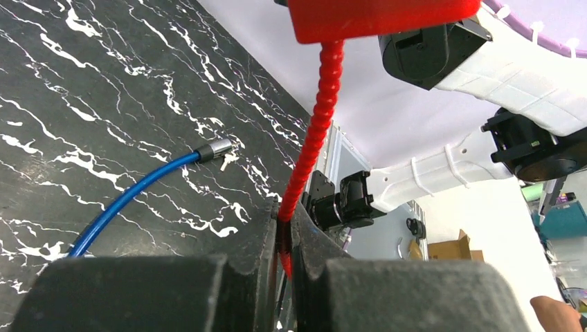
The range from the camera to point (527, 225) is 2.131 m.
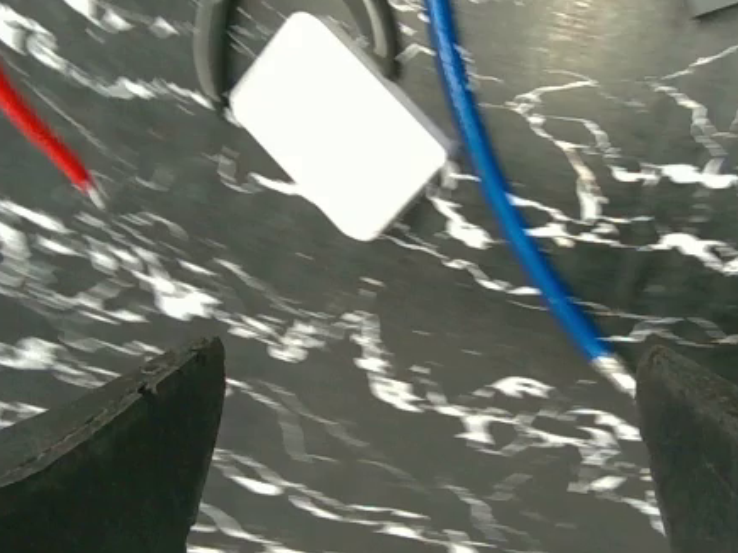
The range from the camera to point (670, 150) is 0.333 m.
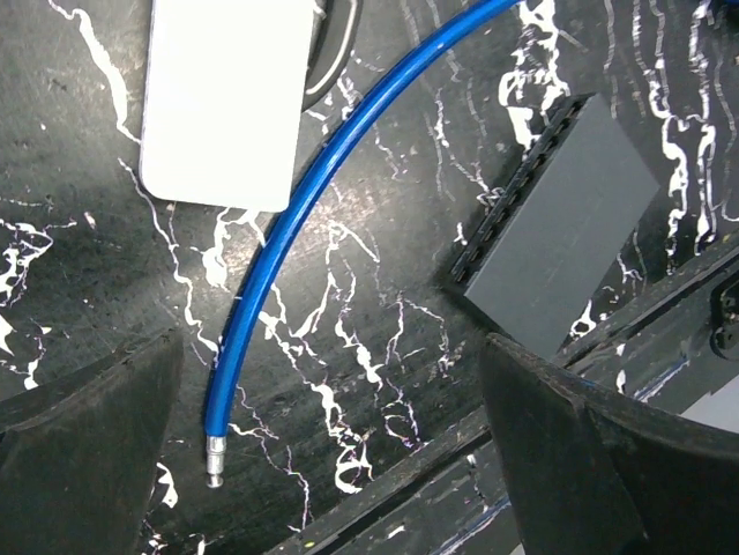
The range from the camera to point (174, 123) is 0.213 m.
